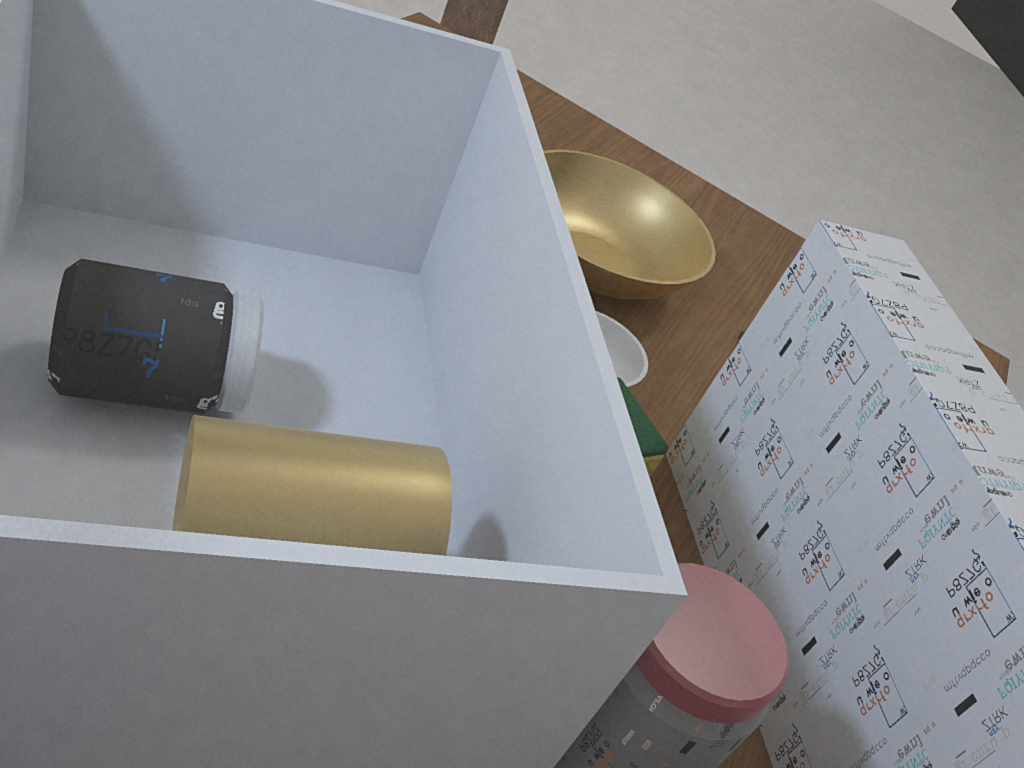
depth to the bowl at pixel (628, 228): 82.1cm
larger camera distance the jar at pixel (154, 339) or the surface at (353, 764): The jar at pixel (154, 339)
which farther the surface at (625, 652) vs the surface at (476, 179): The surface at (476, 179)
nearer to lens (the surface at (343, 589) / the surface at (830, 461)): The surface at (343, 589)
depth reading for the surface at (286, 496): 39.6cm
Euclidean the bowl at pixel (628, 228)–the surface at (353, 764): 54.2cm
range to the surface at (637, 238): 81.7cm
est. distance the surface at (625, 652) to the jar at pixel (154, 339): 27.2cm
